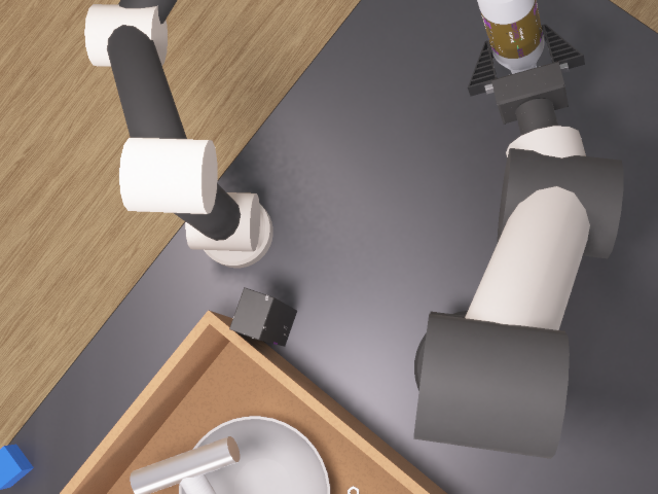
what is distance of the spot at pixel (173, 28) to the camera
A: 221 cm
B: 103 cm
A
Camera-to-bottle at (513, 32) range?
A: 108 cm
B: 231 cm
A
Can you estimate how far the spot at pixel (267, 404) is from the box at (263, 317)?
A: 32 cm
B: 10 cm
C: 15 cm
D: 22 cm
D
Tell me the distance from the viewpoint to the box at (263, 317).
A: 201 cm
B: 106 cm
B
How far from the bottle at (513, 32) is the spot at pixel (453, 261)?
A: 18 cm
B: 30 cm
B
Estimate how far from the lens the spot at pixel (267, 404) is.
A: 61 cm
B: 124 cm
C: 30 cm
B
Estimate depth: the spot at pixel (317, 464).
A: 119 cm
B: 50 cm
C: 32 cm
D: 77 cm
A
